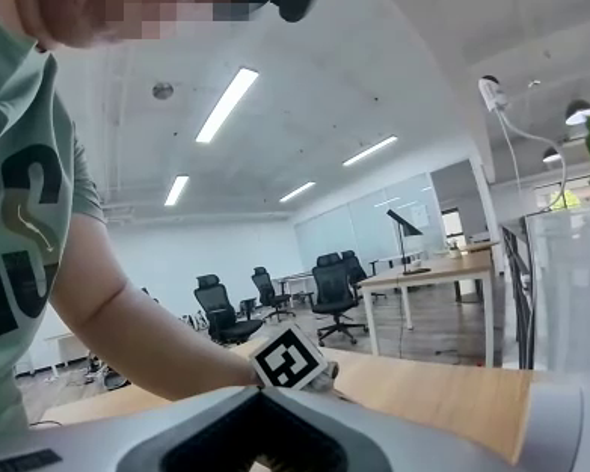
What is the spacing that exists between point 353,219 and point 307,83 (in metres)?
3.135

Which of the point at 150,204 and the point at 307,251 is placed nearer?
the point at 150,204

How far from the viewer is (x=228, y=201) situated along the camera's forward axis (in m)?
5.793

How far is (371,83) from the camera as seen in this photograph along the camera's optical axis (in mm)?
3854

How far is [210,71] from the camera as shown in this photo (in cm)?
272.0

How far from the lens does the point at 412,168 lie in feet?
16.053

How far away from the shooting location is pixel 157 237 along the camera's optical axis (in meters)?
4.765

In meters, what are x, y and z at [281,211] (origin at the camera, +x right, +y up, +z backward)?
(-0.369, 0.675, -6.383)

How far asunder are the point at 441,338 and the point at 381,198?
397.6 centimetres

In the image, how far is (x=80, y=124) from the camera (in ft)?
7.578

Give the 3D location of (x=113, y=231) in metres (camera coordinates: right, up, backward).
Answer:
(-4.054, 0.255, -4.262)

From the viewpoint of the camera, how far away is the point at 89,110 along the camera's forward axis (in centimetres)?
222.1

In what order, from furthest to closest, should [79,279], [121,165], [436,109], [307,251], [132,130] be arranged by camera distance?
[307,251] > [436,109] > [121,165] > [132,130] > [79,279]

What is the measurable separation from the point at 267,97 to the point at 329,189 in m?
2.917

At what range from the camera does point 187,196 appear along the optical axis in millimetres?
5380

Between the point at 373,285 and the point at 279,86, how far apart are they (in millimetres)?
3381

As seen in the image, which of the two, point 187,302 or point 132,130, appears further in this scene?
point 187,302

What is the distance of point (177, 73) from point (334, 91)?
2.605m

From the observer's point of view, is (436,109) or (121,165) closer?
(121,165)

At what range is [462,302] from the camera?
7.749ft

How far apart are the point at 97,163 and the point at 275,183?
417.3 cm

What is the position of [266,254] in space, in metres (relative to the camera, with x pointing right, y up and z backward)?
(-0.759, -0.473, -6.036)

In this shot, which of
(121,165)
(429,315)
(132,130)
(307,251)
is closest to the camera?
(429,315)
